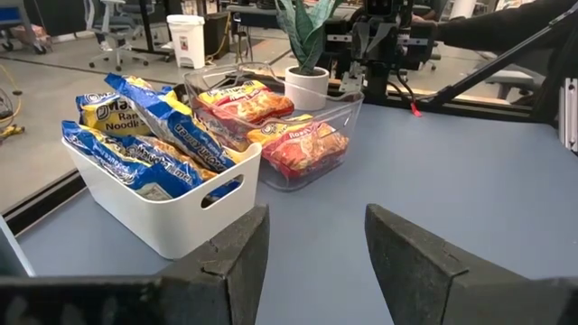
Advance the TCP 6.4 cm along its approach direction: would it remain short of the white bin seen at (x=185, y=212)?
yes

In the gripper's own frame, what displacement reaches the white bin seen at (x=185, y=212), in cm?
10.3 cm to the left, 7.0 cm down, 12.7 cm forward

